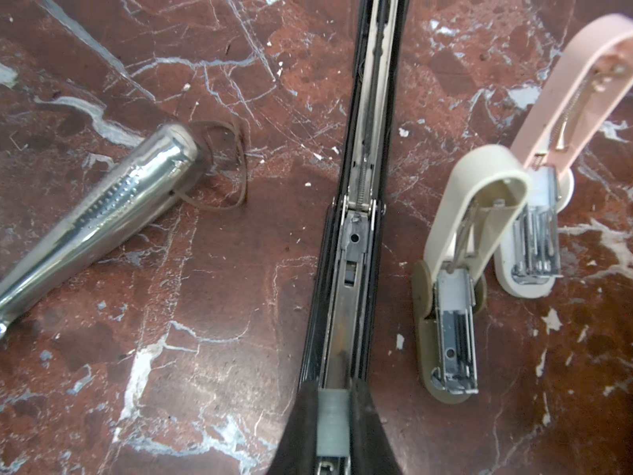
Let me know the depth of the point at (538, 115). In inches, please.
4.5
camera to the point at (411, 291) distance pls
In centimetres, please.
14.5
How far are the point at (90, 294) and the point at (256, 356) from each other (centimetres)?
10.1
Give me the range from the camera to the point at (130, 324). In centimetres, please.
15.4
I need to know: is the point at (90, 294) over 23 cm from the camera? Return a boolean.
False
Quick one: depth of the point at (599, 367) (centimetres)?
13.2
